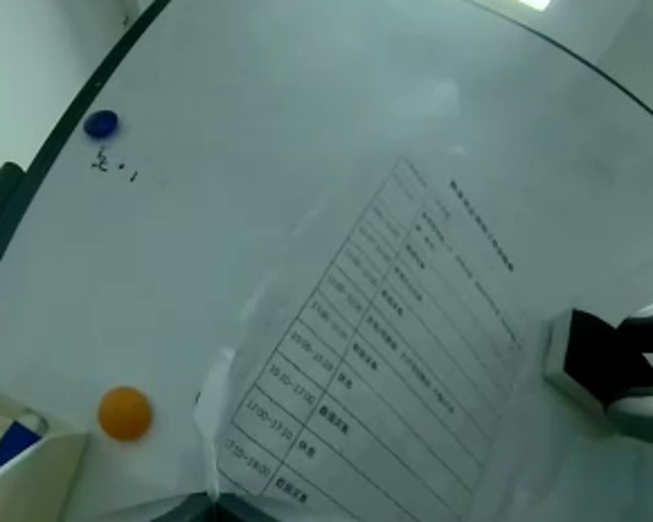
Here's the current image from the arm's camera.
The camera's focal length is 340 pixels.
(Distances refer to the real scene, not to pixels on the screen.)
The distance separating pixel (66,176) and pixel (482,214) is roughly 0.314 m.
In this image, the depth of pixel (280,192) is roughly 0.247 m.
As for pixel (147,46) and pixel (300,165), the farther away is pixel (147,46).
